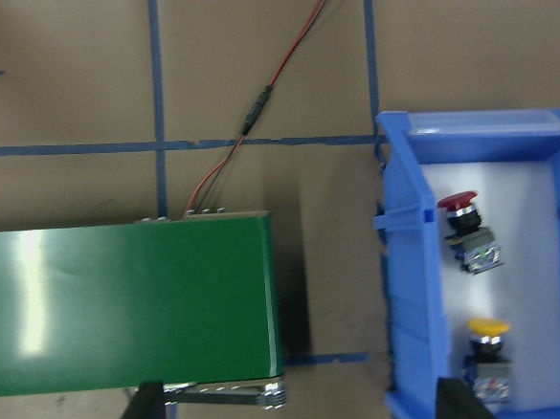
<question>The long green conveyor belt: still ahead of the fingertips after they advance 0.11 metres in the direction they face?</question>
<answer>Yes</answer>
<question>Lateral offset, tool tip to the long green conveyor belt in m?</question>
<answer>Left by 0.153 metres</answer>
